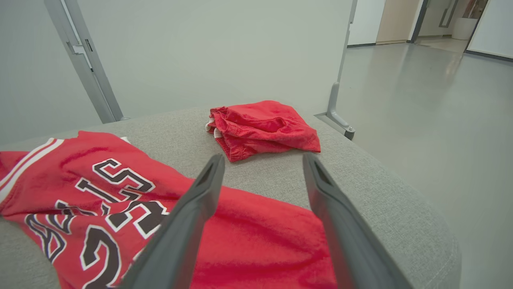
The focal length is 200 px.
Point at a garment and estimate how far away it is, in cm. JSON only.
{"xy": [257, 127], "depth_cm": 29.0}
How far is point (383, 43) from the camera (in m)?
3.397
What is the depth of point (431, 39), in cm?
363.2
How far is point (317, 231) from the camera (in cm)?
17.5
